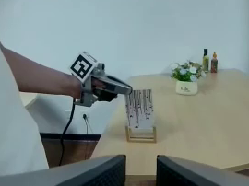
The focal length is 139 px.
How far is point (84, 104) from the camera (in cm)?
40.8
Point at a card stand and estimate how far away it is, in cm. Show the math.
Pixel: (141, 139)
Endpoints: (126, 134), (156, 135)
Size in the image = sqrt((156 - 126)**2 + (135 - 134)**2) = 30 px
Physical size ~ 9.9 cm
Depth = focal length * physical size / size in the image = 139 * 9.9 / 30 = 45.9 cm
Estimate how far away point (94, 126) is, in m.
1.500
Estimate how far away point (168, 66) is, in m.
1.201
